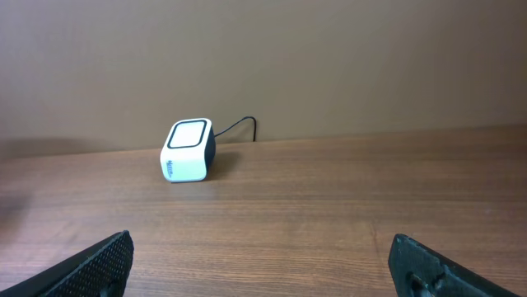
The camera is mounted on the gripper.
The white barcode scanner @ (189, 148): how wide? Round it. 10cm
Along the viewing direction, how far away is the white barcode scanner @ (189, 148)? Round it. 50cm
